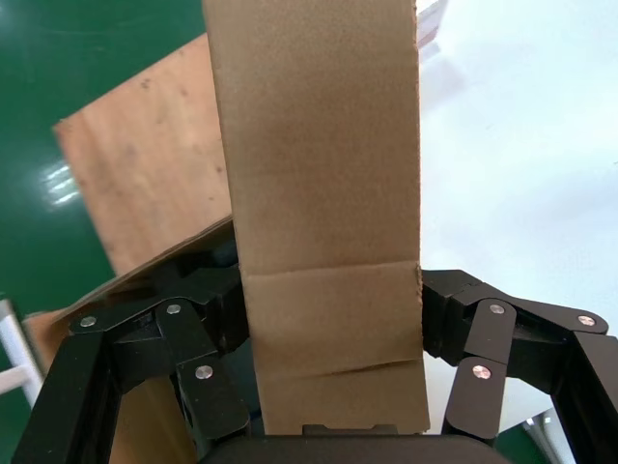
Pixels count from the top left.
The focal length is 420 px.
- Tell me the distance from the viewpoint to the surface at column 542, row 253. Give it in meters.
= 0.579
- From where this photo was taken, how far away is the surface at column 497, row 188? Give it in meters.
= 0.574
- How far off is the surface at column 599, row 95 from whoever took this picture? Give it in meters.
= 0.552
